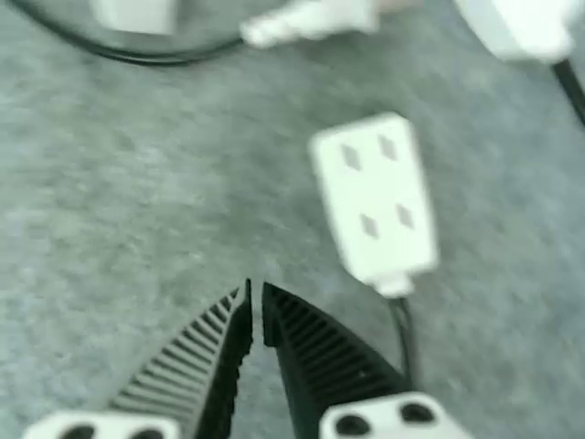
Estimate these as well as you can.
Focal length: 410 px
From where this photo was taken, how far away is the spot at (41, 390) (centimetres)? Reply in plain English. The spot at (41, 390) sits about 17.0 cm away.
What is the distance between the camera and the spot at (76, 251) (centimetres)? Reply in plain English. Approximately 16.1 cm.
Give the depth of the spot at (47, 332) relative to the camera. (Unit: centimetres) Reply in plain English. Estimated at 16.5 cm.
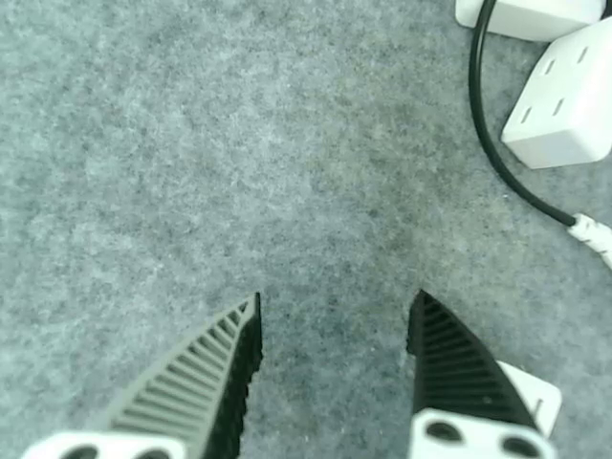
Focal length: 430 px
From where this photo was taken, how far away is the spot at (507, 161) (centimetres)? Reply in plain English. The spot at (507, 161) sits about 16.1 cm away.
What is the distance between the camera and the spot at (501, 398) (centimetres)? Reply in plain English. Approximately 7.9 cm.
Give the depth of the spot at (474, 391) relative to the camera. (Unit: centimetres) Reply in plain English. Estimated at 8.2 cm.
